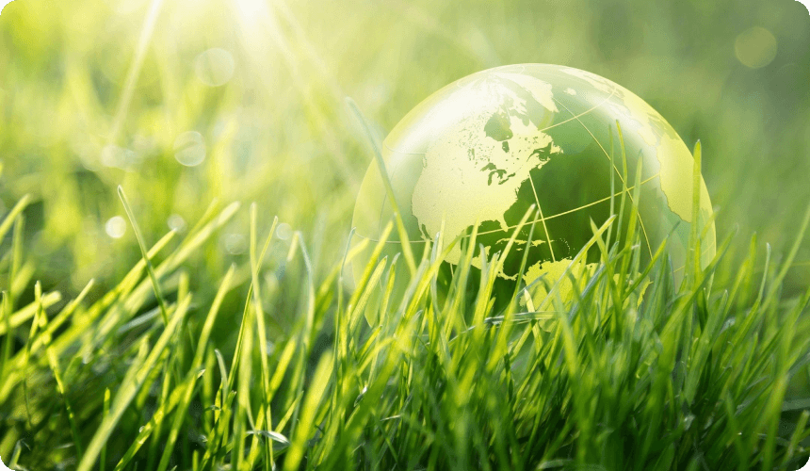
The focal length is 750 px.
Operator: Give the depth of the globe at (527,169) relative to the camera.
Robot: 0.163 metres
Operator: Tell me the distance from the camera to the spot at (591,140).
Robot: 0.167 metres
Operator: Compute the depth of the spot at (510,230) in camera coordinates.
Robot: 0.159 metres
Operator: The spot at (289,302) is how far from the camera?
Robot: 0.185 metres
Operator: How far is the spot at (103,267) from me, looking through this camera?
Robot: 0.178 metres
